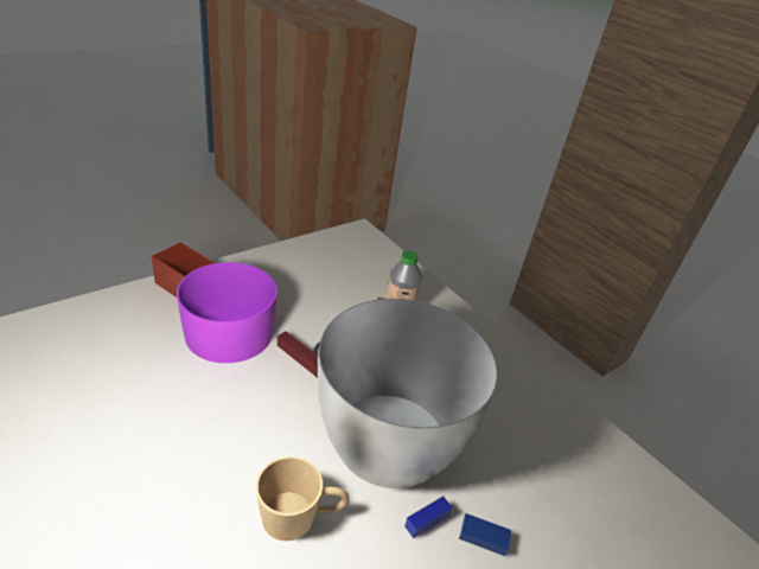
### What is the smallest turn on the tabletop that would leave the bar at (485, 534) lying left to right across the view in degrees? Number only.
18

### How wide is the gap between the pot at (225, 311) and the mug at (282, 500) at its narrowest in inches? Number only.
10

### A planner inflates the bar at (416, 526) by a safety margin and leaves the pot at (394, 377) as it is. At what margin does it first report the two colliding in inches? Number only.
1

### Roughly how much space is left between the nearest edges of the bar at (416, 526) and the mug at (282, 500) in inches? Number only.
3

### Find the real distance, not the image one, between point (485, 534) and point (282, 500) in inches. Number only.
11

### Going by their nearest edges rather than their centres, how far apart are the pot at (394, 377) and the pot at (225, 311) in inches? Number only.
6

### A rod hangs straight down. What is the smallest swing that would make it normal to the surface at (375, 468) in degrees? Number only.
77

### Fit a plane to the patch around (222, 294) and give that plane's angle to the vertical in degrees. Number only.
4

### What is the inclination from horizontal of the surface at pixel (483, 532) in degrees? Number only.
1

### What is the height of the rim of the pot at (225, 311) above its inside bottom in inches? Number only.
4

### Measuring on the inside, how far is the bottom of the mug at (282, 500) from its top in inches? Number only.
3

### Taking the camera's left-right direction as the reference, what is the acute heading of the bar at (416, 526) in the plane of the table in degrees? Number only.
34

